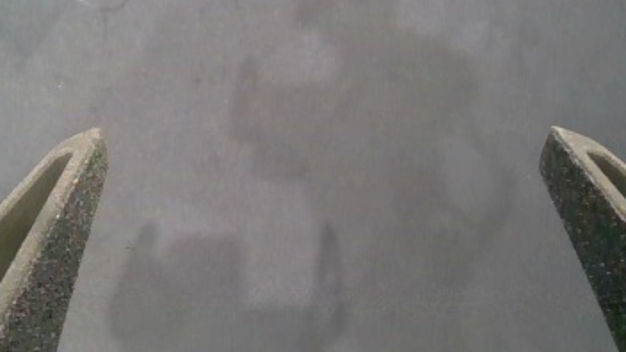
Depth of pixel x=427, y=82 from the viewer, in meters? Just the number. 0.356
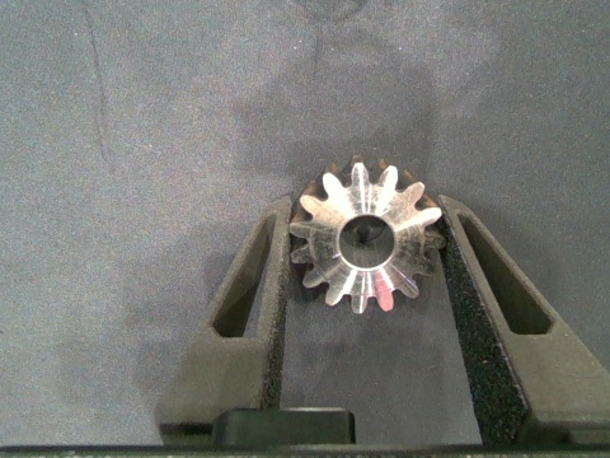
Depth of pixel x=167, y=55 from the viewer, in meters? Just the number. 0.127
